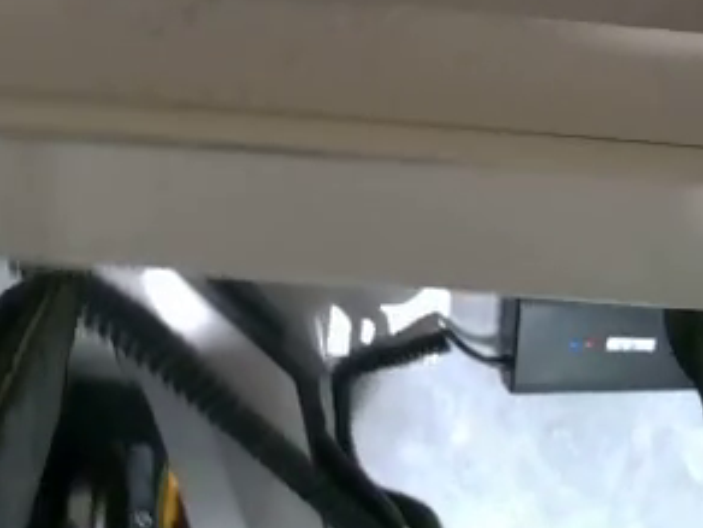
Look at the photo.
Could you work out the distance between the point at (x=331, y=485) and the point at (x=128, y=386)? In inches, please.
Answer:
It's about 5.3 in.
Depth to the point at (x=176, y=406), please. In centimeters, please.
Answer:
Close to 44.6 cm.
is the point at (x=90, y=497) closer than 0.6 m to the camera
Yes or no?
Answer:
Yes
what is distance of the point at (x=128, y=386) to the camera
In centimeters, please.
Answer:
It's 45.9 cm away.
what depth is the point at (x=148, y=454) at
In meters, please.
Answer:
Roughly 0.471 m.
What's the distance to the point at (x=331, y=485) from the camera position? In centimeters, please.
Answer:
Maybe 47.3 cm.
